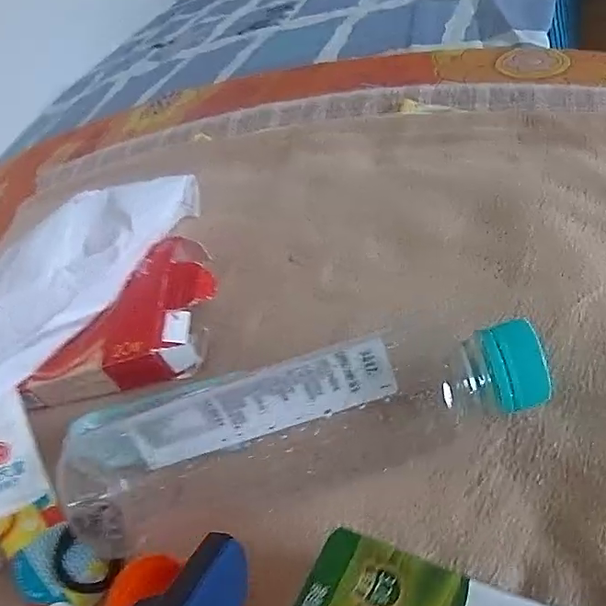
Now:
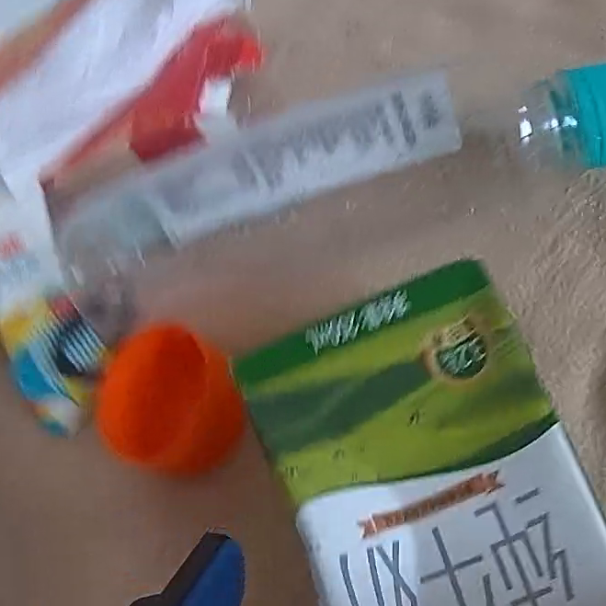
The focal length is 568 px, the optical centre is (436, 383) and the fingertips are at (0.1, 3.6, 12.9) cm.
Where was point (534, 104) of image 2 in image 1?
[455, 363]
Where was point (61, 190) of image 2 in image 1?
[39, 399]
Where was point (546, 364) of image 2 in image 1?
[479, 581]
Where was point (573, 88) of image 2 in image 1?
[486, 349]
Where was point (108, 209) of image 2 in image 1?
[92, 438]
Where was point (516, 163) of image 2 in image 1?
[444, 403]
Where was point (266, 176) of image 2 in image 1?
[230, 417]
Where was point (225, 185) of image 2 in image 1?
[195, 424]
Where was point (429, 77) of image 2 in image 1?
[367, 338]
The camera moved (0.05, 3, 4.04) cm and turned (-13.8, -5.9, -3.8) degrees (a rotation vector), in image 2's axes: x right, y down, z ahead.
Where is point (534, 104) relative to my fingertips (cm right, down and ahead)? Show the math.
In image 1: (455, 363)
Lens distortion: too large to triangulate
Depth ≈ 14.7 cm
Right of the camera ≈ 2.8 cm
Down from the camera ≈ -8.0 cm
Offset = (right, down, depth) - fingertips = (2.8, -8.0, 14.7) - (0.1, 3.6, 12.9) = (2.7, -11.6, 1.8) cm
Would closing now pinch that exact spot? no
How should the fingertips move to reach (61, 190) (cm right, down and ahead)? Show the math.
In image 1: (39, 399)
Lens distortion: large, but it mostly cancels out here
With the camera's turn undone = (39, 399) rotated by (13.8, 5.9, 3.8) degrees = (116, 240)
Parallax in x = 116 - 61 = 55 px
Pixels from centre = 116 - 436 = -320 px
Depth = (focal length × move right - pixels from centre × move ahead) / parallax = (568 × 0.05 - (-320) × 4.04) / 55 = (28.4 - (-1292.8)) / 55 = 1321.2 / 55 = 24.0 cm
Right of the camera ≈ -20.0 cm
Down from the camera ≈ -10.2 cm
Offset = (right, down, depth) - fingertips = (-20.0, -10.2, 24.0) - (0.1, 3.6, 12.9) = (-20.1, -13.8, 11.1) cm
Would closing now pinch that exact spot? no
